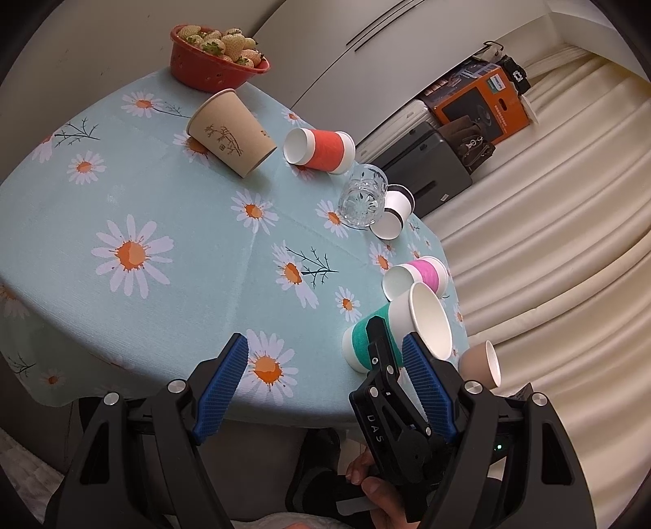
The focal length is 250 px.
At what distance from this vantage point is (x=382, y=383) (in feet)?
0.521

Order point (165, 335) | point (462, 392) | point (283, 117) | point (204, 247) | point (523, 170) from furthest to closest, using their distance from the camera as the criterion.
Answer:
1. point (523, 170)
2. point (283, 117)
3. point (204, 247)
4. point (165, 335)
5. point (462, 392)

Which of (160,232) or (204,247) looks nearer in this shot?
(160,232)

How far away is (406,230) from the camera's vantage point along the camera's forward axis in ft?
1.771

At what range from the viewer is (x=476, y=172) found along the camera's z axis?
1209mm

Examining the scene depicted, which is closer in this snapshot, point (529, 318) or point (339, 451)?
point (339, 451)

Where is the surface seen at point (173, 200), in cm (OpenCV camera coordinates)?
(-13.5, -6.3, 18.5)

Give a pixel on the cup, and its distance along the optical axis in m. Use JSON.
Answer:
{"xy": [401, 326], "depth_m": 0.193}

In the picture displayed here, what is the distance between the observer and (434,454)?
0.407 feet

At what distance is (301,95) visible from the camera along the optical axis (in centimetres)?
128.5

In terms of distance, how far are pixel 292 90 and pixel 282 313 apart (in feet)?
5.163

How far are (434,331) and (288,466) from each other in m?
0.563

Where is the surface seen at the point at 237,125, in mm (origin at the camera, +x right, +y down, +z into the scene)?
(-89, -147, 208)

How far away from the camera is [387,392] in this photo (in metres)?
0.155

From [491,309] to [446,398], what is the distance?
1015 millimetres

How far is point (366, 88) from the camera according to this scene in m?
1.231

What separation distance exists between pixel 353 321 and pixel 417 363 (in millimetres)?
180

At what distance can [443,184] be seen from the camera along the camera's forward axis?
121.2 centimetres
